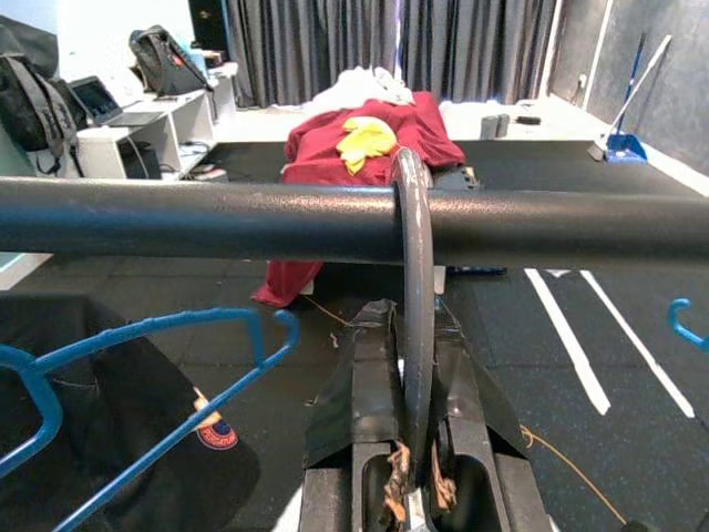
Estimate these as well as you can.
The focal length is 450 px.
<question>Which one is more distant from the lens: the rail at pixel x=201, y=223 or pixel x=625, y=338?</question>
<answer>Pixel x=625, y=338</answer>
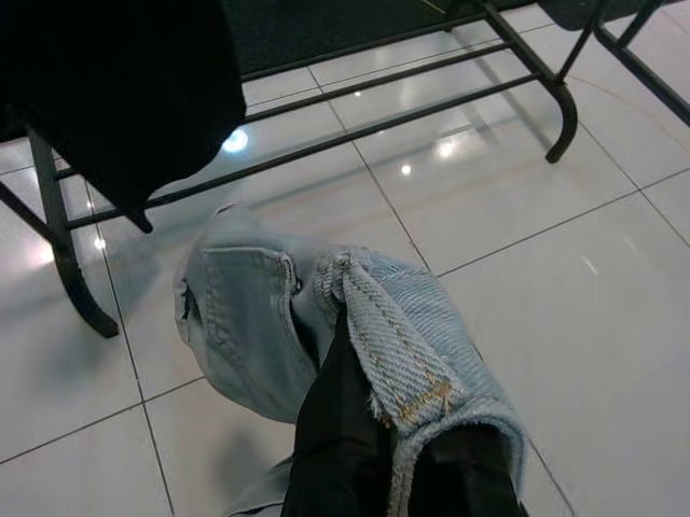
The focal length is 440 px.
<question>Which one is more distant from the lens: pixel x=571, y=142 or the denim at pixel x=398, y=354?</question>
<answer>Pixel x=571, y=142</answer>
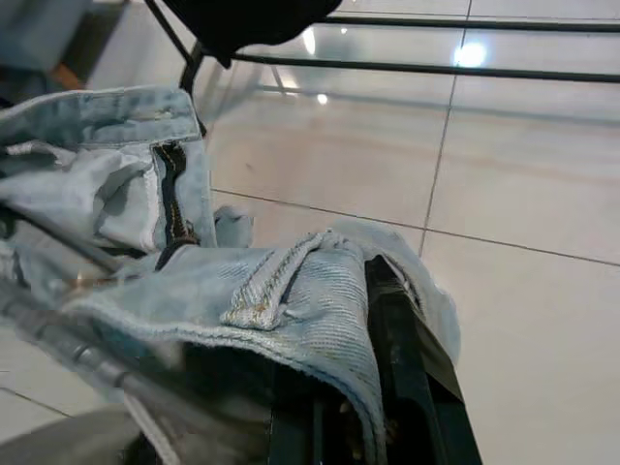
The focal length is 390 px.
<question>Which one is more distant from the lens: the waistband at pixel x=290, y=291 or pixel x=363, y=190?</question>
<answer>Pixel x=363, y=190</answer>
